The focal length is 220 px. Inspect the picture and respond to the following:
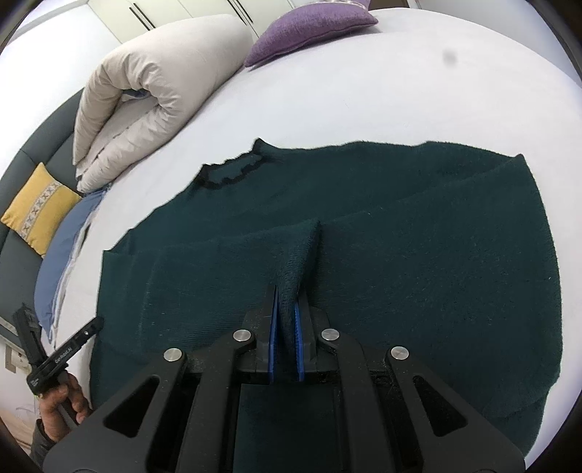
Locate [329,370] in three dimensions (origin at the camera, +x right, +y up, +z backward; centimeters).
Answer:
(1.6, -4.5, -6.8)

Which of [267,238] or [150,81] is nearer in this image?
[267,238]

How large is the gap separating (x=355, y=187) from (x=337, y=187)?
0.01 metres

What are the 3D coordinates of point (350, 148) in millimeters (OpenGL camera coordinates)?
(60, 81, -177)

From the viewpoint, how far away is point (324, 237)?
14.3 cm

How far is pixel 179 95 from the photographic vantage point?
0.38 m

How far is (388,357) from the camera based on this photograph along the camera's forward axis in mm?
67

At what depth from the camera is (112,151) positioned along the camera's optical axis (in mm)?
544

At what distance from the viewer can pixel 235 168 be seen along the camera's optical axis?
0.24 m

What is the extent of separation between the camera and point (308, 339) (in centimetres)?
8.0

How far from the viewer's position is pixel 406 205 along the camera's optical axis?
0.13 m

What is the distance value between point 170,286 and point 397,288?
17.0 centimetres

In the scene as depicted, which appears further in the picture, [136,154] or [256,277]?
[136,154]

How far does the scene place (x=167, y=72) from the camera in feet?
1.10

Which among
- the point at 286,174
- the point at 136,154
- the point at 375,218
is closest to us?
the point at 375,218

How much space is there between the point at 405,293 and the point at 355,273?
32 mm

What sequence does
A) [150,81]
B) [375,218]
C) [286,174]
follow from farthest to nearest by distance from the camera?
[150,81], [286,174], [375,218]

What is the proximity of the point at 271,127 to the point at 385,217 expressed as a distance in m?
0.18

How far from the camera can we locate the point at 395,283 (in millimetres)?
112

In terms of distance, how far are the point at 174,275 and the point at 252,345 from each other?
12.6cm

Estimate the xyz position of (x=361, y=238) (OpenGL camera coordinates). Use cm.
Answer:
(4.9, 0.2, -13.3)

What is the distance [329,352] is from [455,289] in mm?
82

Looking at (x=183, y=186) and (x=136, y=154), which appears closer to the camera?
(x=183, y=186)
